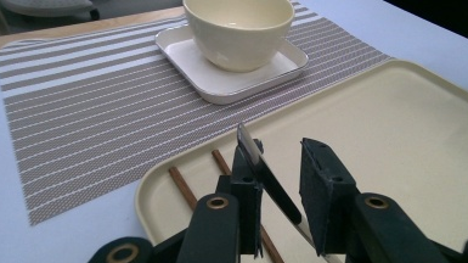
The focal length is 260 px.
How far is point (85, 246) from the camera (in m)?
0.169
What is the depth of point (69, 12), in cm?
148.7
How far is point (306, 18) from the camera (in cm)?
44.1
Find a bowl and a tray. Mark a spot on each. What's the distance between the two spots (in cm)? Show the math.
Bowl: at (242, 33), depth ≈ 24.7 cm
Tray: at (418, 138), depth ≈ 26.9 cm
Gap across the image ≈ 20.6 cm
Depth gap = 26.9 - 24.7 = 2.2 cm
Total distance = √(gap across the image² + depth gap²) = √(20.6² + 2.2²) = 20.7 cm
